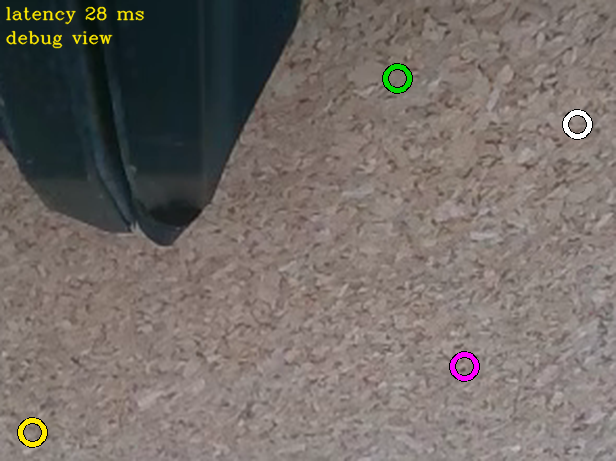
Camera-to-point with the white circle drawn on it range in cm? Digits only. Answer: 10.9
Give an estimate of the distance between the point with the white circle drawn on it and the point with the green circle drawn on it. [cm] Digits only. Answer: 2.4
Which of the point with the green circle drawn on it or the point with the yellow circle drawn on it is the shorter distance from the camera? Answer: point with the green circle drawn on it
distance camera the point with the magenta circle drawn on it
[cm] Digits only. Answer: 13.5
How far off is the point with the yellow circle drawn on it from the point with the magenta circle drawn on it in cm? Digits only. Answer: 7.4
